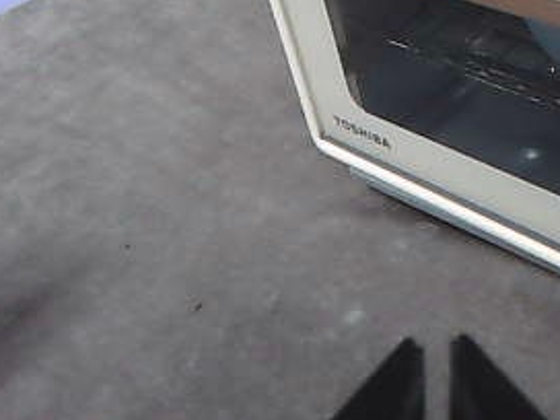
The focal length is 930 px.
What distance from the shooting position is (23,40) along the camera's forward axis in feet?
2.50

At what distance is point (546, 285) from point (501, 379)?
34.9 centimetres

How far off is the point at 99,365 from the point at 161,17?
1.121 ft

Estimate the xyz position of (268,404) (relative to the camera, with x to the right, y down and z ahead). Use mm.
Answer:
(-4, 88, 434)

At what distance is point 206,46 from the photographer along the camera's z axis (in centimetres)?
68.6

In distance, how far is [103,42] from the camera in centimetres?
73.0

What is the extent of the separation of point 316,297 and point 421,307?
0.06m

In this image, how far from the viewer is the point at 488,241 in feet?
1.53

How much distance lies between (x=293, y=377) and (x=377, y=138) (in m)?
0.13

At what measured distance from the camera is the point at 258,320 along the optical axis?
0.47m

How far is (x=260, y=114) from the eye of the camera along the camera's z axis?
606 mm

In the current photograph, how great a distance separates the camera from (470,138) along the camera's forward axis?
425 mm

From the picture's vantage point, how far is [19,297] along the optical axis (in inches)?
21.05

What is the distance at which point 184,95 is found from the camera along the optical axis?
25.31 inches

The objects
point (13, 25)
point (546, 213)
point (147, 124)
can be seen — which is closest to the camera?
point (546, 213)

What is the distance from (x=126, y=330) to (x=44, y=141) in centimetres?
19.9

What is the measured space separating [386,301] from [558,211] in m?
0.10

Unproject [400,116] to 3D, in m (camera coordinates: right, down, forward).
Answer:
(0.059, -0.046, 0.456)

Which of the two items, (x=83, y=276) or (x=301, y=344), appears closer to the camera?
(x=301, y=344)

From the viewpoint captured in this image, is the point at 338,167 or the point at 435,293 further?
the point at 338,167

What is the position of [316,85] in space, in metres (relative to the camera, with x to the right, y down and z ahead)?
(0.018, -0.065, 0.483)

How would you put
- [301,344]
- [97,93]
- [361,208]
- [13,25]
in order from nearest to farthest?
[301,344], [361,208], [97,93], [13,25]

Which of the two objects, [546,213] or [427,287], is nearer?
[546,213]
